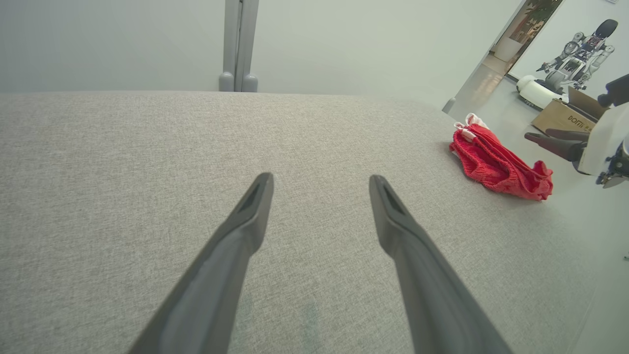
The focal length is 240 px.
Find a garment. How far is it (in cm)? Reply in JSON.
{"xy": [494, 164], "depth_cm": 36.1}
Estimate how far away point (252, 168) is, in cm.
24.8
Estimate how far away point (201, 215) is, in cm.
19.5
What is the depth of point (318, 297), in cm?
18.0
